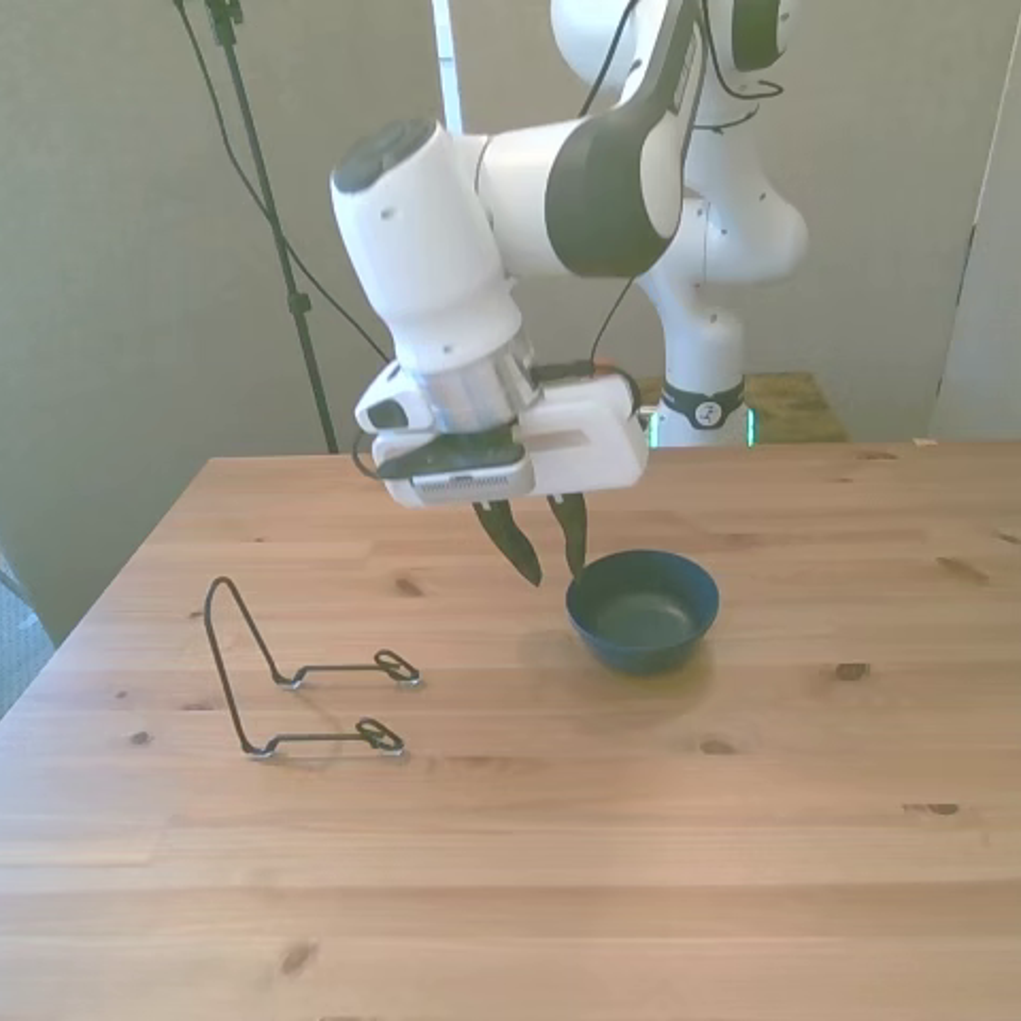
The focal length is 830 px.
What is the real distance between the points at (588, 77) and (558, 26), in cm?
4.3
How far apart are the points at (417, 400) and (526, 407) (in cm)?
7.2
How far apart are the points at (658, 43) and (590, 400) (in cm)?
24.4
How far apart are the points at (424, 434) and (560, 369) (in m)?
0.109
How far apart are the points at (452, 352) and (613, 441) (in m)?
0.123
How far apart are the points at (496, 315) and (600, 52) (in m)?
0.258
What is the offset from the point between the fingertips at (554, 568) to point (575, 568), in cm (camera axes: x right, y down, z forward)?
1.8, -0.2, -2.2
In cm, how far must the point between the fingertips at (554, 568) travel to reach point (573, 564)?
3.0
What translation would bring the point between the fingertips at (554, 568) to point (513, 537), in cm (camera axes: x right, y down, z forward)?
-3.1, -2.7, -3.0
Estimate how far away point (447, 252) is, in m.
0.484
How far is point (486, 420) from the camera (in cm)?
54.7
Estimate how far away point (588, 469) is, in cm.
58.3
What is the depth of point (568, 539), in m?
0.644
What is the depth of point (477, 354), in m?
0.521
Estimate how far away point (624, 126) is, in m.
0.493
